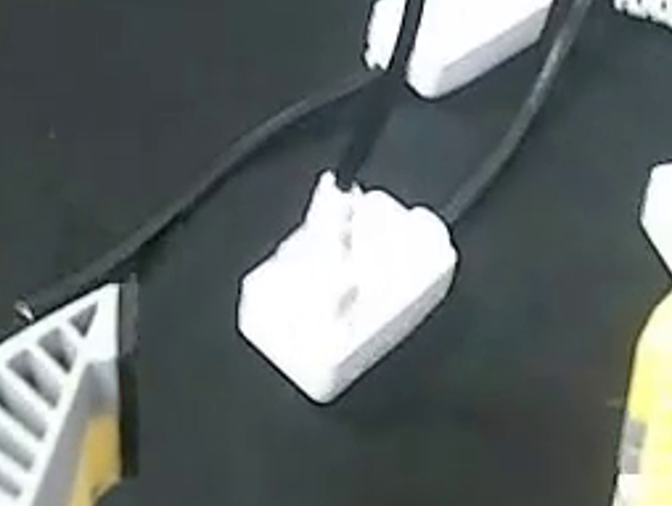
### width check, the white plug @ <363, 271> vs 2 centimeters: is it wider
Yes.

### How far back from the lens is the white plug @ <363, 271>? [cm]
That's 27.1 centimeters.

